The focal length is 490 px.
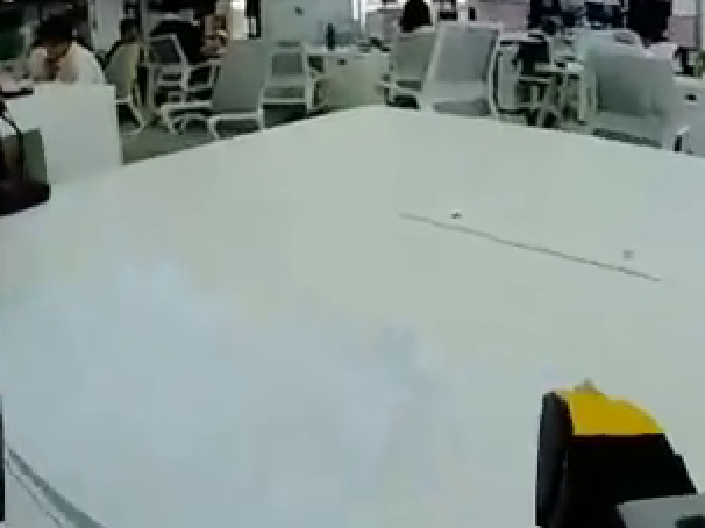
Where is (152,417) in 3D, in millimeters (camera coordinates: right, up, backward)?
(-110, -92, -256)

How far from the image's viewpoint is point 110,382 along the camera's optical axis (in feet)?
0.912

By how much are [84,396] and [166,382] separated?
53mm

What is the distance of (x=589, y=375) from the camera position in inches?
11.58

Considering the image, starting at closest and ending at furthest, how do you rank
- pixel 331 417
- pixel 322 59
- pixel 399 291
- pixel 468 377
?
pixel 331 417 → pixel 468 377 → pixel 399 291 → pixel 322 59

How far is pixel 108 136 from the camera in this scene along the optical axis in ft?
6.580

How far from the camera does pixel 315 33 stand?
499.4 cm

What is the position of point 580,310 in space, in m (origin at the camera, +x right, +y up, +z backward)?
(0.183, -0.043, -0.364)

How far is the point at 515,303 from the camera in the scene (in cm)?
37.8

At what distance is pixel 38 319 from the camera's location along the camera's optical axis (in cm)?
32.5

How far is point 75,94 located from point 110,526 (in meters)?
2.160

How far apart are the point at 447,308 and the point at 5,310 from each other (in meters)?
0.356

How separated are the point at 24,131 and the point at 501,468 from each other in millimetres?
2115

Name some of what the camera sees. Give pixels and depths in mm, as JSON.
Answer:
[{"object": "table", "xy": [643, 336], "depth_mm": 325}]

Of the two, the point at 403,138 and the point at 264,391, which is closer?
the point at 264,391

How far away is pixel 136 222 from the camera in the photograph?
512 mm

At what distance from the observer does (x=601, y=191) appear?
0.617 metres

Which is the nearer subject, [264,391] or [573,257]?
[264,391]
